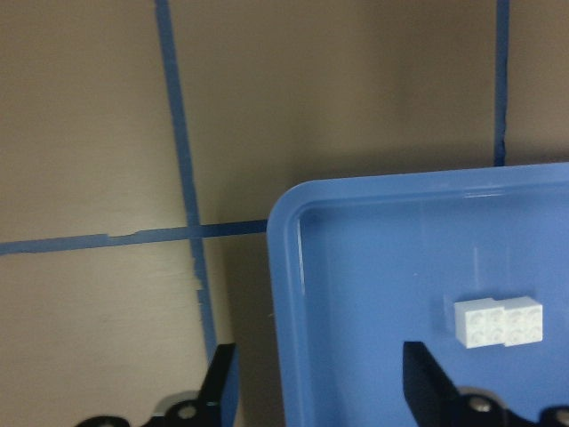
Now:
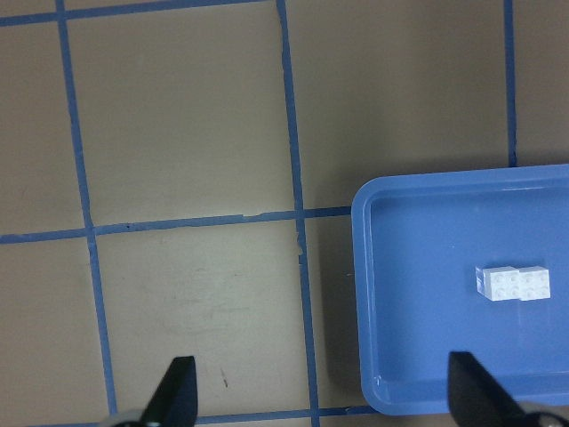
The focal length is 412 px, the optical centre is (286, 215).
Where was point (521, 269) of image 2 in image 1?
[506, 305]
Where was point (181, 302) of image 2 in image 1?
[23, 363]
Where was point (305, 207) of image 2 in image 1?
[203, 223]
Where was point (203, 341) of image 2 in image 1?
[60, 414]
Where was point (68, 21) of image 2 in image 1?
out of view
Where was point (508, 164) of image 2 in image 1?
[494, 160]
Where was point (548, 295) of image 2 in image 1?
[539, 338]
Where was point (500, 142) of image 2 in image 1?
[484, 126]
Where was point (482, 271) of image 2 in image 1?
[453, 306]
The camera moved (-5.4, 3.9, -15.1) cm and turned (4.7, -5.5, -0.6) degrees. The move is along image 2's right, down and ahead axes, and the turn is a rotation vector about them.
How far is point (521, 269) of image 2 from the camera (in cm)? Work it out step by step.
In image 1: (506, 305)
Lens distortion: small
With the camera's turn undone = (506, 305) rotated by (-4.7, 5.5, 0.6) degrees = (564, 350)
Shift in y = 350 − 269 = 81 px
Pixels from centre = 350 − 215 = 135 px
Depth = (focal length × move down − pixels from centre × move ahead) / shift = (412 × 3.9 − 135 × (-15.1)) / 81 = (1606.8 − (-2038.5)) / 81 = 3645.3 / 81 = 45.0 cm
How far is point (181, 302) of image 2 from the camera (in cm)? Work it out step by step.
In image 1: (23, 363)
Lens distortion: small
With the camera's turn undone = (23, 363) rotated by (-4.7, 5.5, 0.6) degrees = (67, 390)
Shift in x = 67 − 181 = -114 px
Pixels from centre = 67 − 286 = -219 px
Depth = (focal length × move right − pixels from centre × move ahead) / shift = (412 × (-5.4) − (-219) × (-15.1)) / (-114) = (-2224.8 − 3306.9) / (-114) = -5531.7 / (-114) = 48.5 cm
